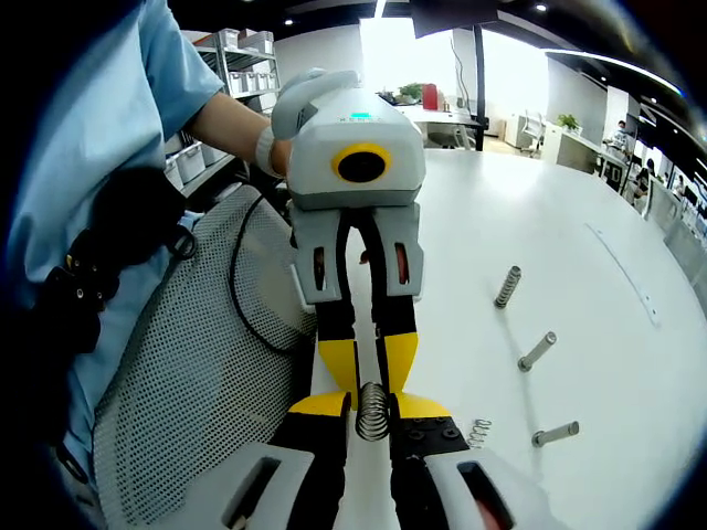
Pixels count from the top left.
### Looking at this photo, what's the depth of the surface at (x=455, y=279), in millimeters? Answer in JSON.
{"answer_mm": 281}

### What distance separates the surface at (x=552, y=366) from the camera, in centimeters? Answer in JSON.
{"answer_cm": 18.0}

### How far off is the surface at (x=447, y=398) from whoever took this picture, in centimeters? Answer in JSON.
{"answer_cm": 18.6}

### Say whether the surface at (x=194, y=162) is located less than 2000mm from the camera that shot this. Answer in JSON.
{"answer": true}

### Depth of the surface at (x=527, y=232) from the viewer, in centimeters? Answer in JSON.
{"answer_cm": 33.3}

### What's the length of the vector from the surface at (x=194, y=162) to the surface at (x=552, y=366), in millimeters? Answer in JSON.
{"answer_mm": 2061}

